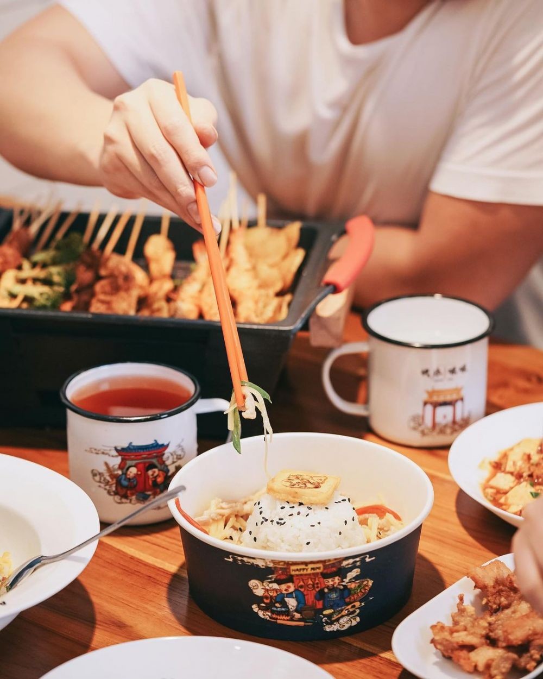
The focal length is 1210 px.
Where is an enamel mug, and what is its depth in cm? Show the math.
Position in the image: (420, 368)
Edge pixels: (379, 434), (463, 300)
Span in pixels = √((463 - 379)² + (434 - 300)²) = 158 px
True span ≈ 11.1 cm
Distance = focal length · true span / span in pixels = 1210 · 11.1 / 158 = 85.0 cm
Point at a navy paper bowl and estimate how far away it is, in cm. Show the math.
Position in the image: (260, 570)
Edge pixels: (184, 551), (421, 527)
Span in pixels = √((421 - 184)² + (551 - 527)²) = 238 px
True span ≈ 12.9 cm
Distance = focal length · true span / span in pixels = 1210 · 12.9 / 238 = 65.6 cm
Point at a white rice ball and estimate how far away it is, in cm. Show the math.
Position in the image: (303, 526)
Edge pixels: (247, 526), (360, 526)
Span in pixels = 360 - 247 = 113 px
True span ≈ 6.2 cm
Distance = focal length · true span / span in pixels = 1210 · 6.2 / 113 = 66.4 cm
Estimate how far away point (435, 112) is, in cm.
106.9
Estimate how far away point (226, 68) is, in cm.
113.6
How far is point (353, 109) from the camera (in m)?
1.095
